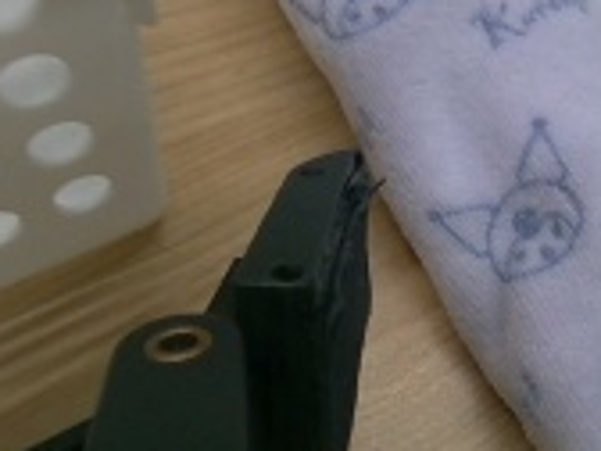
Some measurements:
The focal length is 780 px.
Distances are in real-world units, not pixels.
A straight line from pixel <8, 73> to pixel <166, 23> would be 0.088 metres long.
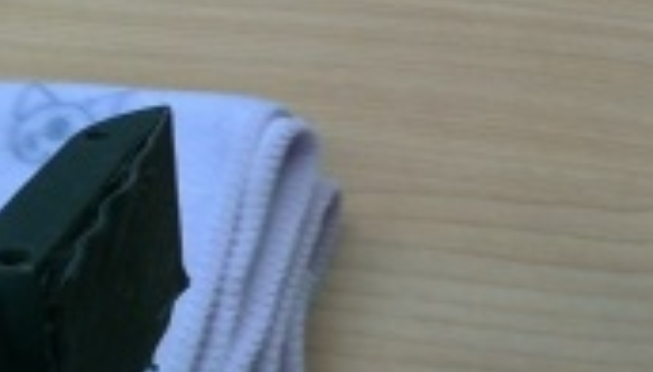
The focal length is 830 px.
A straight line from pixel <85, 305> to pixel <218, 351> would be 0.097 metres long.
